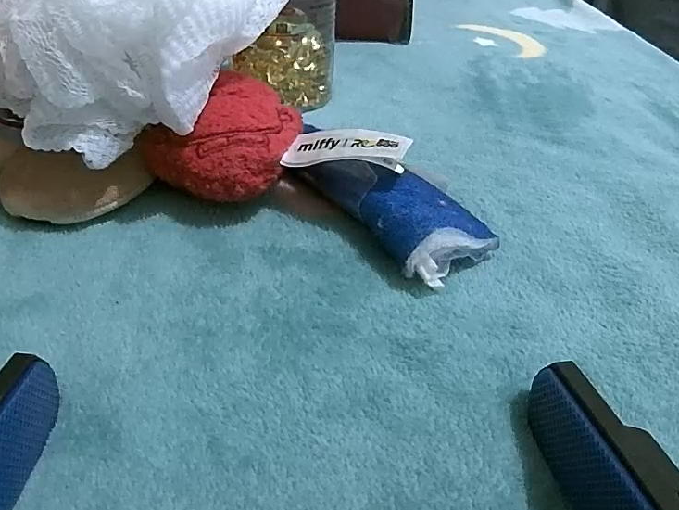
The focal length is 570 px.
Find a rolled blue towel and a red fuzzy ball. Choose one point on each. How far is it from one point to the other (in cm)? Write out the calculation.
Rolled blue towel: at (403, 215), depth ≈ 13.9 cm
Red fuzzy ball: at (222, 152), depth ≈ 15.1 cm
Gap across the image ≈ 4.8 cm
Depth gap = 15.1 - 13.9 = 1.2 cm
Distance = sqrt(gap across the image^2 + depth gap^2) = sqrt(4.8^2 + 1.2^2) = 4.9 cm
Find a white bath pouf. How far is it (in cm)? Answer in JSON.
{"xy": [109, 34], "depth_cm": 12.5}
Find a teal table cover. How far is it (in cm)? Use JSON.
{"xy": [619, 187], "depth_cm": 18.1}
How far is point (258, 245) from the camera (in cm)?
15.1
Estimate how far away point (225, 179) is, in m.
0.150
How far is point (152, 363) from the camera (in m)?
0.115
